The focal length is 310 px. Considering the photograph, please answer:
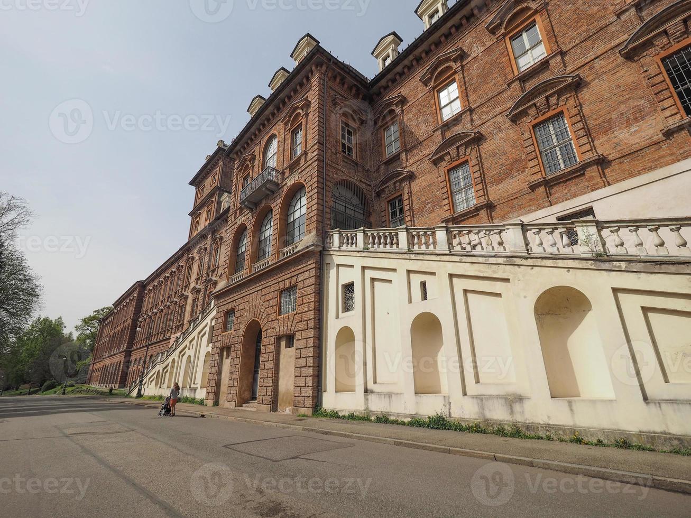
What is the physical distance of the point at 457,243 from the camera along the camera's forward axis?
10117mm

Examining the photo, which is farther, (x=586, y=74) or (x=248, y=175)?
(x=248, y=175)

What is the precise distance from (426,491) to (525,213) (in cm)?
1081

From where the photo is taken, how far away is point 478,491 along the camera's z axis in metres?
4.09

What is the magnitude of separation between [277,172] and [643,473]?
60.5 ft

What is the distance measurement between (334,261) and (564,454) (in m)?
9.78

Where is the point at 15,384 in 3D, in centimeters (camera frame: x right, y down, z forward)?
(-7278, 2766, 6825)

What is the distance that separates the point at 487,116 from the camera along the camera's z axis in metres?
13.9

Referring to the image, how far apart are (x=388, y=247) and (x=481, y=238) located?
3.28 meters

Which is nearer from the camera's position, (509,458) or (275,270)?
(509,458)

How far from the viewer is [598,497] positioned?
3.91 metres

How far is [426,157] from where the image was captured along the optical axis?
1588 cm

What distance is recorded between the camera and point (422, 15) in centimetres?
1834

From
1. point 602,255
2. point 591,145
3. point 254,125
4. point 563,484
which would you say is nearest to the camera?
point 563,484

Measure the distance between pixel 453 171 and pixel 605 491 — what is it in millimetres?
13054

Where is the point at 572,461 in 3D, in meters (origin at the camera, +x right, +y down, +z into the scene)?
(3.70, 3.30, 5.05)

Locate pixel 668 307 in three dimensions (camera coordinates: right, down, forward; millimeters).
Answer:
(6704, 1017, 6441)

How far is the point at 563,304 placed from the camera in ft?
26.3

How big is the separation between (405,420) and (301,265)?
784 centimetres

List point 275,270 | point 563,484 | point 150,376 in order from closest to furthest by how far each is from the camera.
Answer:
point 563,484 < point 275,270 < point 150,376

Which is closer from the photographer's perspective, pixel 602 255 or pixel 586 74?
pixel 602 255

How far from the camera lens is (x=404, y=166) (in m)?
16.8

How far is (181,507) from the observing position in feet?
11.9
